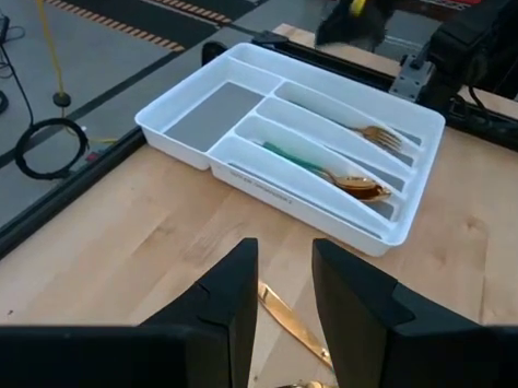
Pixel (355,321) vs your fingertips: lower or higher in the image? lower
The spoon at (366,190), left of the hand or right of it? right
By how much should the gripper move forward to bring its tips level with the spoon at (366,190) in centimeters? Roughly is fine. 35
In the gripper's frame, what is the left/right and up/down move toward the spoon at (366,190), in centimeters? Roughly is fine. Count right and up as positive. (14, -10)
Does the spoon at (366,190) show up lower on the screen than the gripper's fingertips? no
